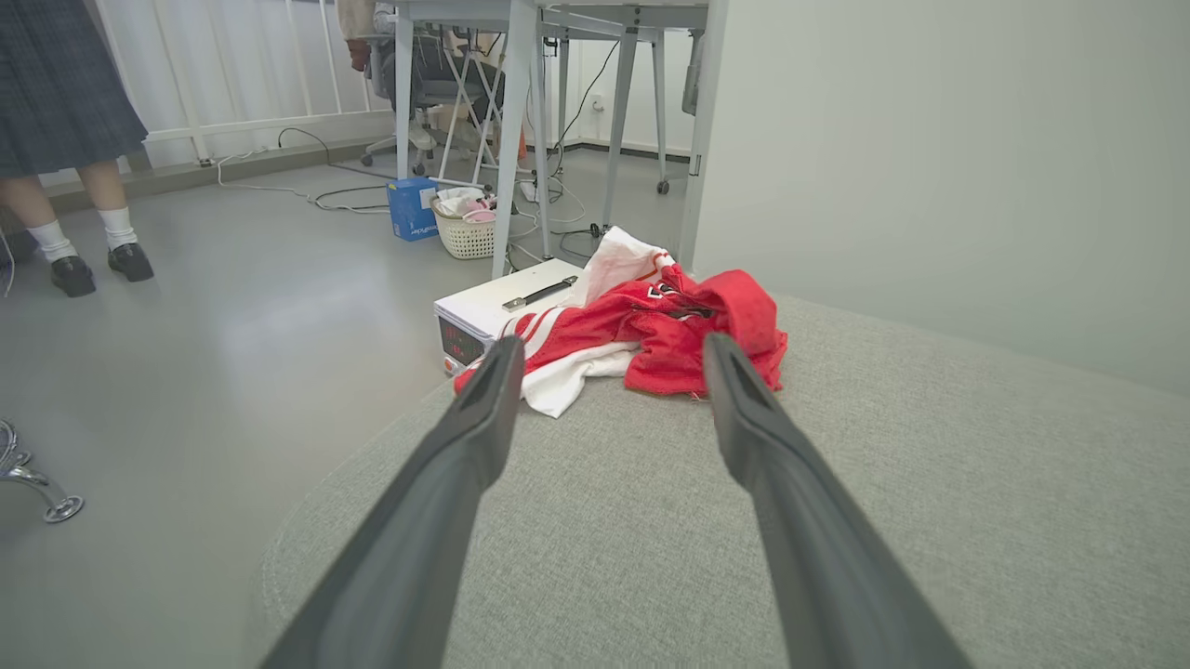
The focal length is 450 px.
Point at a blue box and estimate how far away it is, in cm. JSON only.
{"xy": [411, 191], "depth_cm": 154.4}
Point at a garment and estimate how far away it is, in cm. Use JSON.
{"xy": [634, 335], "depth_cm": 36.3}
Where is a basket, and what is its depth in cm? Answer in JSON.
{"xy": [469, 238], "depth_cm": 143.1}
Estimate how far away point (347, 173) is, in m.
2.538
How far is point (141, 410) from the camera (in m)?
0.874
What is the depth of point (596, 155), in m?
3.026
